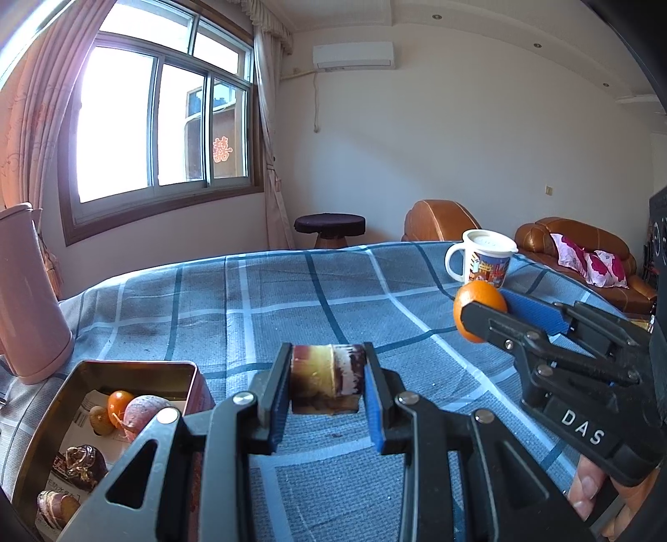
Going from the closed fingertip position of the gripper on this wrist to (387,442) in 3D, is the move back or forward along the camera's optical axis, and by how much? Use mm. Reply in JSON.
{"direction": "back", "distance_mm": 65}

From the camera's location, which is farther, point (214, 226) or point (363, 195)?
point (363, 195)

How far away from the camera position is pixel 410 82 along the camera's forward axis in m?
1.769

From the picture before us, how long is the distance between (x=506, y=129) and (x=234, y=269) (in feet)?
9.148

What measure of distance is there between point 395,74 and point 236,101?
1.518 m

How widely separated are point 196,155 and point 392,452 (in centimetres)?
192.8

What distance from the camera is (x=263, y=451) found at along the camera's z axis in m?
0.066

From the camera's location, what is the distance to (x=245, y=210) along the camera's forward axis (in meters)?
2.006

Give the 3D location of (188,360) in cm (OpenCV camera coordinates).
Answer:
(-15.5, 8.4, 24.7)

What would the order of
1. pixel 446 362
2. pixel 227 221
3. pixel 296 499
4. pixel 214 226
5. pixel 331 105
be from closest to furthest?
pixel 296 499 < pixel 446 362 < pixel 214 226 < pixel 227 221 < pixel 331 105

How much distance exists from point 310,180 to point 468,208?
63.05 inches

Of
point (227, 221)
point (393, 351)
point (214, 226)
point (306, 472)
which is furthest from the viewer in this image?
point (227, 221)

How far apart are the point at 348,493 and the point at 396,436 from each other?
10.6cm

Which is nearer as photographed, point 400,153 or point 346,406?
point 346,406

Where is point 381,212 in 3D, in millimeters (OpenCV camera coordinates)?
(539, -708, 2373)

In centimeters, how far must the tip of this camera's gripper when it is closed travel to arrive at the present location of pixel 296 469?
9.5

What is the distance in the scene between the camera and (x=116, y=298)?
0.295 metres

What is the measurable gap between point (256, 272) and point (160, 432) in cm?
32.3

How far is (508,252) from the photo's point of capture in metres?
0.323

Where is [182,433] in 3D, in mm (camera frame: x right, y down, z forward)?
(-46, 48, 62)

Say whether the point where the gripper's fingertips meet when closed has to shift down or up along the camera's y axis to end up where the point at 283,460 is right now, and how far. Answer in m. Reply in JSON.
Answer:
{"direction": "down", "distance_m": 0.089}

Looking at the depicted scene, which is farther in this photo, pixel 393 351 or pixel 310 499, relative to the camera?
pixel 393 351

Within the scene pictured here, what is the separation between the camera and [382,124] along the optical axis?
2.020 m

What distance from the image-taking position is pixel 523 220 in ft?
6.574

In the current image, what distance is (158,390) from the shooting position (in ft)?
0.598

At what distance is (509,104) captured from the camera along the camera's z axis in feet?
5.113

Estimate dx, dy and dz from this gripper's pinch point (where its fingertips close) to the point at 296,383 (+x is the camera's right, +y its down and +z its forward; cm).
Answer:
(-1.2, 0.5, -3.4)
